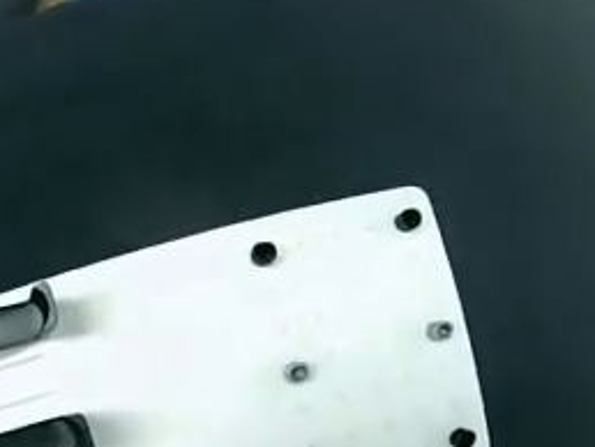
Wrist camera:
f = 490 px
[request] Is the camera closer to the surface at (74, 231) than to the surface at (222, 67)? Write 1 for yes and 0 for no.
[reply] 1
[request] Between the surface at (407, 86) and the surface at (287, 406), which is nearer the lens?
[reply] surface at (287, 406)
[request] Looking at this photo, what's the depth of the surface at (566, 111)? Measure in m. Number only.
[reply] 0.323
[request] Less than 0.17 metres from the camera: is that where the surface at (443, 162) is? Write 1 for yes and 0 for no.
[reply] 0
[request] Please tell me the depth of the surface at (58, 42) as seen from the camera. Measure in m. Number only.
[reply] 0.270
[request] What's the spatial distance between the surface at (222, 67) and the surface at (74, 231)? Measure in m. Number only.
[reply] 0.127
